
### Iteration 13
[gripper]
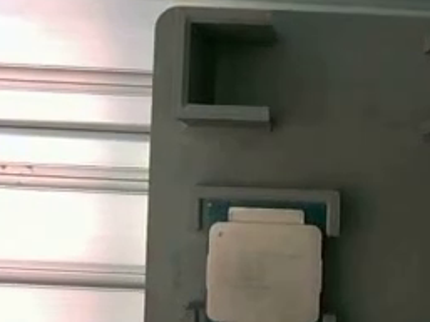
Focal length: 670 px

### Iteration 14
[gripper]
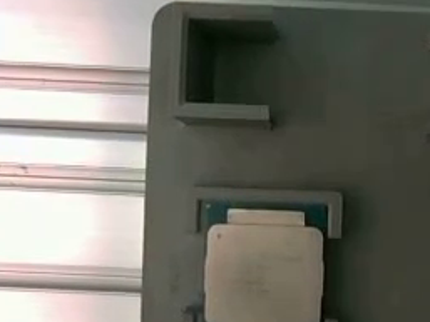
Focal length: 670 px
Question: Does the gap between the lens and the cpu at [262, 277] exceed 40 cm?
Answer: no

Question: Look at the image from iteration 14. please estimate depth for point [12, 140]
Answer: Looks like 27.3 cm.

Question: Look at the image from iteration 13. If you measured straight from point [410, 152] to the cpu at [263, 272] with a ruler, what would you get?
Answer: Just about 7.5 cm.

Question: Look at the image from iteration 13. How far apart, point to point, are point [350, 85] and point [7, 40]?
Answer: Best guess: 14.0 cm.

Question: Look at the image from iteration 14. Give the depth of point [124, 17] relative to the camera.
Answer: Maybe 26.8 cm.

